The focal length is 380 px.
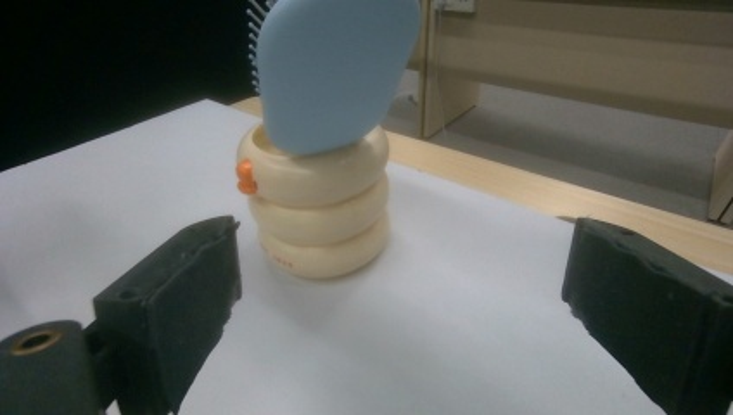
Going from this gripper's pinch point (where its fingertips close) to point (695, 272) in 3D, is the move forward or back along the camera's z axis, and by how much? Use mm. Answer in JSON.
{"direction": "back", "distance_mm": 44}

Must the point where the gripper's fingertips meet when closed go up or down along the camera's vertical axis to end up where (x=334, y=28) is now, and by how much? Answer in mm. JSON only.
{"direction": "up", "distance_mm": 76}

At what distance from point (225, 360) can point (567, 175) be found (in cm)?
170.8

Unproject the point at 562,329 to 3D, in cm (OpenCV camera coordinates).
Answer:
(12.4, 7.7, 23.5)

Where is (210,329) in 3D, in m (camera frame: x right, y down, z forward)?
(-0.033, 0.026, 0.078)

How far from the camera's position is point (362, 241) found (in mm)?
265

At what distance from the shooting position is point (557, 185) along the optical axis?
404 mm

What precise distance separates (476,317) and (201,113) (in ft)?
1.596

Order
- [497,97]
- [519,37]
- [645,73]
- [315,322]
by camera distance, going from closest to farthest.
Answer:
[315,322]
[645,73]
[519,37]
[497,97]

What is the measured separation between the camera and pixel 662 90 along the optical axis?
4.144 feet

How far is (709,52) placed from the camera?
1145mm

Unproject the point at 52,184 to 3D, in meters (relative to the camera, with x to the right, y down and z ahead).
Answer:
(-0.338, -0.025, 0.403)

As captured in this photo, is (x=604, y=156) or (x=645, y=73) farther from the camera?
(x=604, y=156)

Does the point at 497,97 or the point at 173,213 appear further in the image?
the point at 497,97

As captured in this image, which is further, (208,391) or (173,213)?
(173,213)

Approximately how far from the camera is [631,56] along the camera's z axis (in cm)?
126.1

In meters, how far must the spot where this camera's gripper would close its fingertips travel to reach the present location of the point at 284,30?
0.087

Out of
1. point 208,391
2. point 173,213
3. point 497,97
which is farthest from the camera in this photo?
point 497,97

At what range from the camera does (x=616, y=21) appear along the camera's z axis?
4.048ft

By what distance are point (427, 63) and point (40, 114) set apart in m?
1.392

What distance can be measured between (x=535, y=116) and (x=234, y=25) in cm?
160.9

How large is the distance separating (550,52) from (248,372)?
5.087ft

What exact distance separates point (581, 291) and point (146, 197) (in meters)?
0.401

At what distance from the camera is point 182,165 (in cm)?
43.2

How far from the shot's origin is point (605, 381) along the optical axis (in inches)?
8.15

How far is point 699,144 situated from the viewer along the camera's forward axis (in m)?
1.778

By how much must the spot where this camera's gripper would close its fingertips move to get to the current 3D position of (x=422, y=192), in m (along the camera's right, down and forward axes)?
(0.046, -0.021, 0.253)
